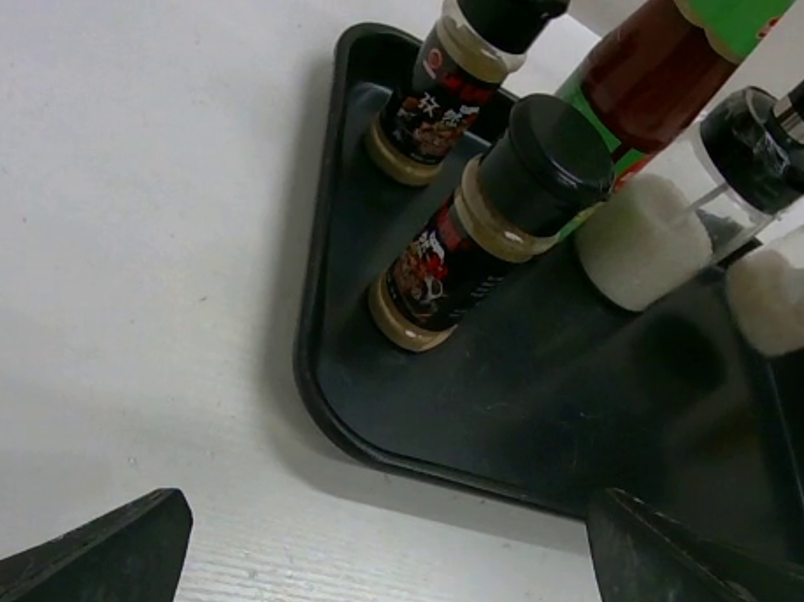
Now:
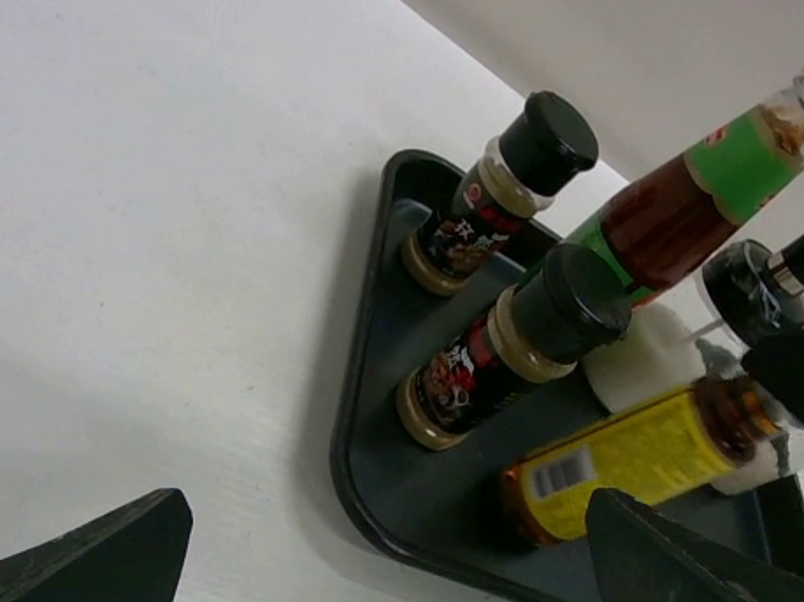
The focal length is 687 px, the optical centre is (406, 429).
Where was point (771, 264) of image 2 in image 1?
[777, 111]
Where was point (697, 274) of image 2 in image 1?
[694, 132]
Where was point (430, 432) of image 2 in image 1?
[409, 333]
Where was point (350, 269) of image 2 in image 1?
[308, 164]
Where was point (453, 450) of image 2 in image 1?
[437, 350]
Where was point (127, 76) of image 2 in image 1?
out of view
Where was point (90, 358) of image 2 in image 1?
[17, 279]
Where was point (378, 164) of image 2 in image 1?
[330, 44]
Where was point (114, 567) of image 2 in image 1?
on the gripper
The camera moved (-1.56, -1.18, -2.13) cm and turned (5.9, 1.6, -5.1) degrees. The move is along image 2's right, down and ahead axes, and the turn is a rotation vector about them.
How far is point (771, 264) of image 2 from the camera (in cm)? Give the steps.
Match in image 1: (777, 111)
Lens distortion: small
Corrected for the turn = (777, 111) rotated by (-5.9, -1.6, 5.1) degrees = (761, 228)
Disparity in y = 228 - 264 = -36 px
Pixels from centre = 228 - 429 = -201 px
Depth = (focal length × move down - pixels from centre × move ahead) / disparity = (687 × (-1.18) - (-201) × (-2.13)) / (-36) = (-810.66 - 428.13) / (-36) = -1238.79 / (-36) = 34.4 cm
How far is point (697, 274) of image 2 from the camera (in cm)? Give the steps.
Match in image 1: (694, 132)
Lens distortion: small
Corrected for the turn = (694, 132) rotated by (-5.9, -1.6, 5.1) degrees = (683, 240)
Disparity in y = 240 - 274 = -34 px
Pixels from centre = 240 - 429 = -189 px
Depth = (focal length × move down - pixels from centre × move ahead) / disparity = (687 × (-1.18) - (-189) × (-2.13)) / (-34) = (-810.66 - 402.57) / (-34) = -1213.23 / (-34) = 35.7 cm
